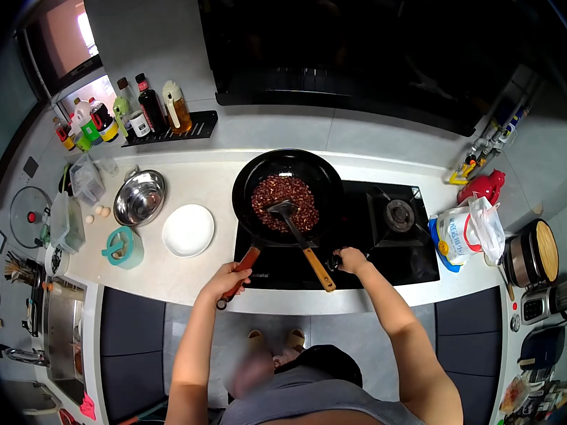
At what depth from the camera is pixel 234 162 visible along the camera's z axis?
904 mm

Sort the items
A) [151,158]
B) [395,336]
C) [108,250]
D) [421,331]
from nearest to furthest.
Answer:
[421,331]
[395,336]
[108,250]
[151,158]

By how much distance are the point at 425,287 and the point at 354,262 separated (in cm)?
40.7

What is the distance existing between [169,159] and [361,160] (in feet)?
2.793

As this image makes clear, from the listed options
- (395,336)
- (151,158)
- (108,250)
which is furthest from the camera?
(151,158)

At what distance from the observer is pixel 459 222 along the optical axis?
22.97 inches

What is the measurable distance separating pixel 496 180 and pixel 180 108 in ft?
4.290

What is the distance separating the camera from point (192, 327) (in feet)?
1.172

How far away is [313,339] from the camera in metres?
1.286

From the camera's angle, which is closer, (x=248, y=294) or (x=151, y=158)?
(x=248, y=294)

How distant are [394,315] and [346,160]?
66.7 centimetres

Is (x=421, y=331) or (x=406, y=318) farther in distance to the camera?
(x=406, y=318)

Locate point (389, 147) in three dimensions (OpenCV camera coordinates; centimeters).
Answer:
(44.0, -27.4, 80.8)

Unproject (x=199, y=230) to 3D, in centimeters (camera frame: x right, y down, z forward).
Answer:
(-27.9, 5.9, 68.7)

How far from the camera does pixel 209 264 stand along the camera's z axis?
2.235 feet

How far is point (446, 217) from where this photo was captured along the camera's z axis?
2.108ft

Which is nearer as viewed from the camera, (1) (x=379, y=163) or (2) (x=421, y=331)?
(2) (x=421, y=331)

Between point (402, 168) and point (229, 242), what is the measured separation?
32.19 inches

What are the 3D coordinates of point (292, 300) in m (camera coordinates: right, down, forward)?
(0.025, 0.269, 0.632)

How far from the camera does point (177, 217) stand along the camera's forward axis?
69.3cm

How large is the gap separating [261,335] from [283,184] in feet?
3.313

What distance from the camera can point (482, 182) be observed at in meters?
0.690

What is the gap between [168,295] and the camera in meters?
0.629
